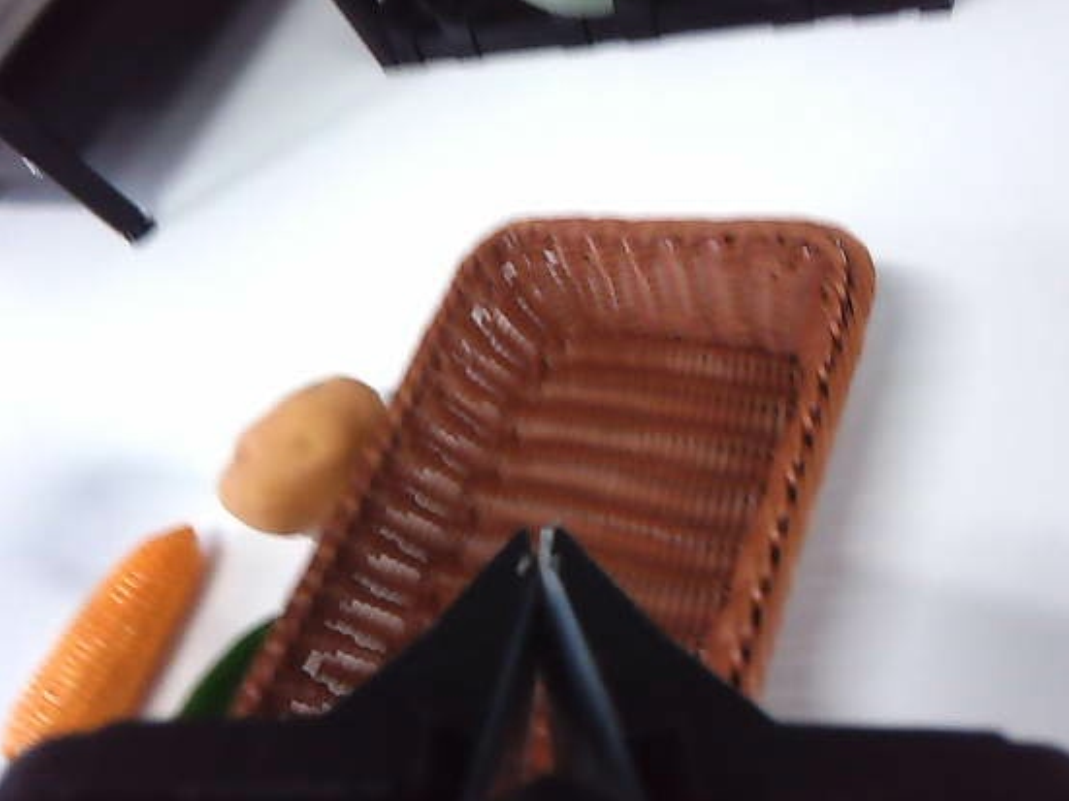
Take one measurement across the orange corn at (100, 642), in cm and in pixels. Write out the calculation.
Physical size ≈ 4.8 cm
Opposite edges: (73, 623), (151, 678)
Apparent size = √((151 − 73)² + (678 − 623)²) = 95 px
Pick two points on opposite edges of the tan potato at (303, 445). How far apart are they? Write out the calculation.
Physical size ≈ 7.9 cm
Opposite edges: (256, 526), (342, 379)
Apparent size = √((342 − 256)² + (526 − 379)²) = 170 px
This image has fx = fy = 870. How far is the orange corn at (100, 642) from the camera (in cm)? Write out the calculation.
Distance from the camera = focal length × physical size ÷ apparent size = 870 × 4.8 ÷ 95 = 44.0 cm
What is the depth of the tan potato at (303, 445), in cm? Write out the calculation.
Distance from the camera = focal length × physical size ÷ apparent size = 870 × 7.9 ÷ 170 = 40.4 cm
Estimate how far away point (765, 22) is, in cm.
51.3
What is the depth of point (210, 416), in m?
0.552
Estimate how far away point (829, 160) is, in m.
0.444
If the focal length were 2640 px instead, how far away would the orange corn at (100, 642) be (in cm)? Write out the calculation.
Distance from the camera = focal length × physical size ÷ apparent size = 2640 × 4.8 ÷ 95 = 133.4 cm
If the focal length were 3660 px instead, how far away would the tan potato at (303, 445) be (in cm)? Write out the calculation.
Distance from the camera = focal length × physical size ÷ apparent size = 3660 × 7.9 ÷ 170 = 170.1 cm
